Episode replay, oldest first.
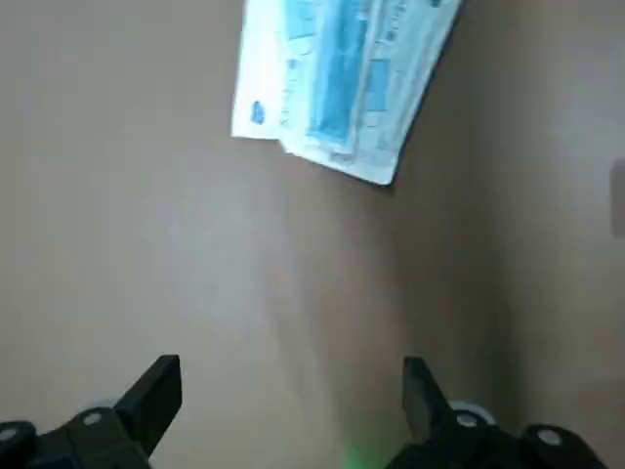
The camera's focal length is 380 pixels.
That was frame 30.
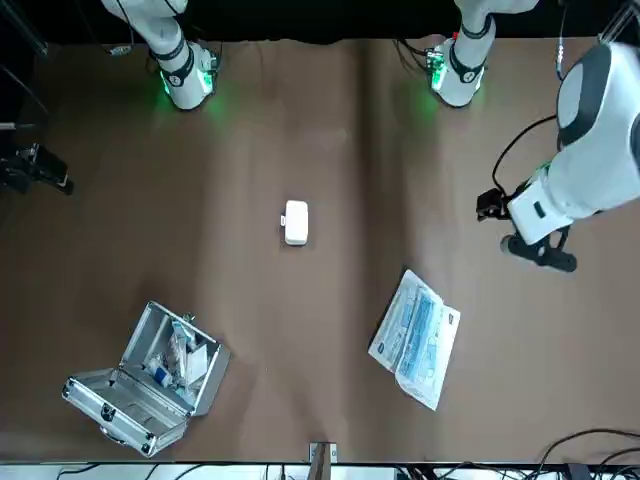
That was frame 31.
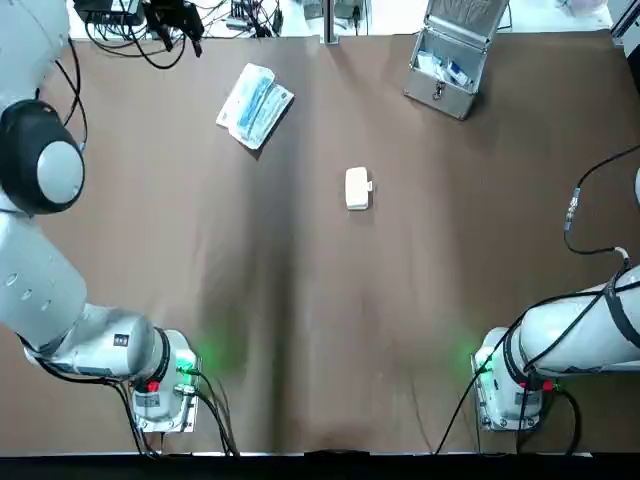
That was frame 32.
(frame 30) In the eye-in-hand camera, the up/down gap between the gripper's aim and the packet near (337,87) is 18.8 centimeters up.
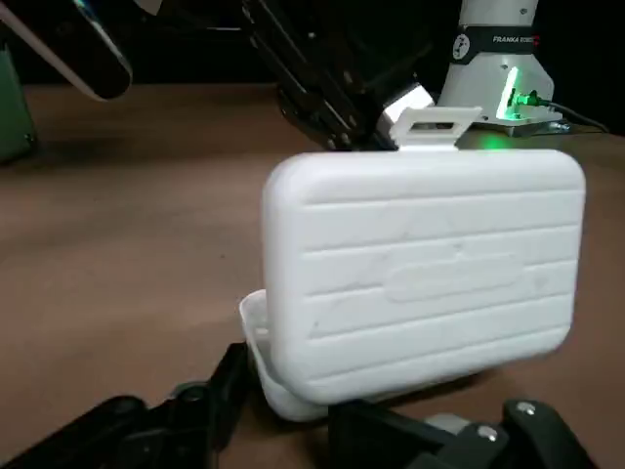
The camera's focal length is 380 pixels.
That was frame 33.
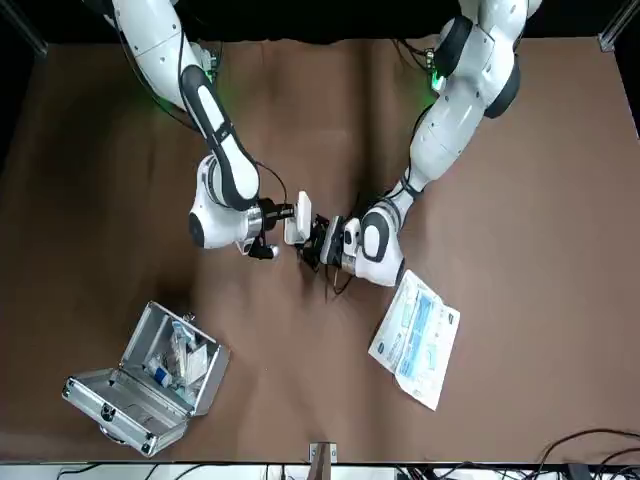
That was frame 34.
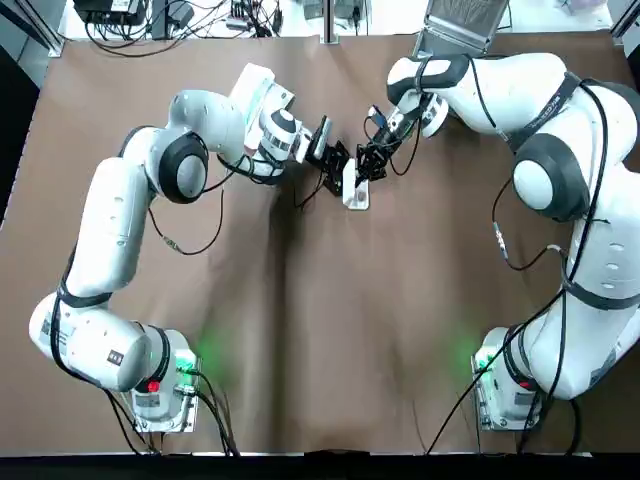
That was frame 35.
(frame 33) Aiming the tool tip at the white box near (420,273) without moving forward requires 3.8 centimeters to the right and 4.8 centimeters up.
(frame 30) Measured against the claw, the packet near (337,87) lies right.
